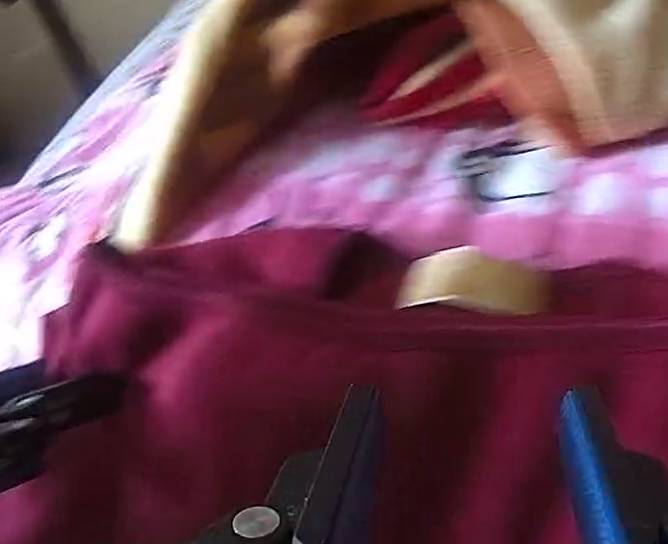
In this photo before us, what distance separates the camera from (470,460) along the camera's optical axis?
15.5 centimetres

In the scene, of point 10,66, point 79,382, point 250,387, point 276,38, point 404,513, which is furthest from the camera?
point 10,66

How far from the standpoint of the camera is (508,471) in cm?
14.9

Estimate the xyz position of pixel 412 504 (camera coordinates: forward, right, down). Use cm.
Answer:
(15.3, 1.9, 6.0)

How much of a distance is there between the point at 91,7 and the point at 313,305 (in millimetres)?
1666

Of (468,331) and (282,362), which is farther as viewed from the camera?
(282,362)

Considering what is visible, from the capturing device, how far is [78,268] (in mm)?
260

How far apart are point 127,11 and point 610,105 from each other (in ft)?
5.243

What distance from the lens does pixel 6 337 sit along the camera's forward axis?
340mm

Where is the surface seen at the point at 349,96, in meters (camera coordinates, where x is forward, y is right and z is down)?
(0.289, 0.006, -0.084)

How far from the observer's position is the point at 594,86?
0.687 ft

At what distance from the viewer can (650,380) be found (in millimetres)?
143

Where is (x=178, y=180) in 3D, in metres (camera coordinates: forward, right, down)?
(0.288, -0.075, -0.042)

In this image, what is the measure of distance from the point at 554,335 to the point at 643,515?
96 mm

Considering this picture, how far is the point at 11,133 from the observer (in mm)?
2109

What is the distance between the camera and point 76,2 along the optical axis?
1.535m

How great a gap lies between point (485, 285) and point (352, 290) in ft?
0.167

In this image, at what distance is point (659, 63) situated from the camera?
0.671 ft

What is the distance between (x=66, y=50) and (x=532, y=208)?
177.9 centimetres

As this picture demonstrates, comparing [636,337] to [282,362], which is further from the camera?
[282,362]

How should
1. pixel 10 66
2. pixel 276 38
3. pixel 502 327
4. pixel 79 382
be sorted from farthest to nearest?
1. pixel 10 66
2. pixel 276 38
3. pixel 79 382
4. pixel 502 327

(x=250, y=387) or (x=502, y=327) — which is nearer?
(x=502, y=327)

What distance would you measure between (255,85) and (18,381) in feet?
0.581
